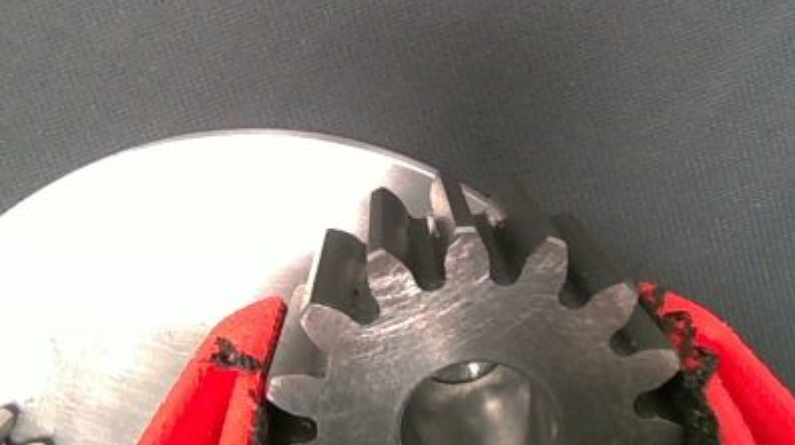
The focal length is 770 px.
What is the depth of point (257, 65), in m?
0.12
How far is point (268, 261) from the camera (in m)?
0.12
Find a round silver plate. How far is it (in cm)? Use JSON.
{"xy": [71, 313], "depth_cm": 12.2}
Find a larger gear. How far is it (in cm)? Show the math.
Pixel: (440, 353)
Edge pixels: (324, 367), (679, 442)
Apparent span = √((679 − 324)² + (442 − 367)²) = 363 px
Real span ≈ 3.6 cm
Distance = focal length × real span ÷ apparent span = 770 × 3.6 ÷ 363 = 7.6 cm
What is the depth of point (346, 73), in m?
0.13
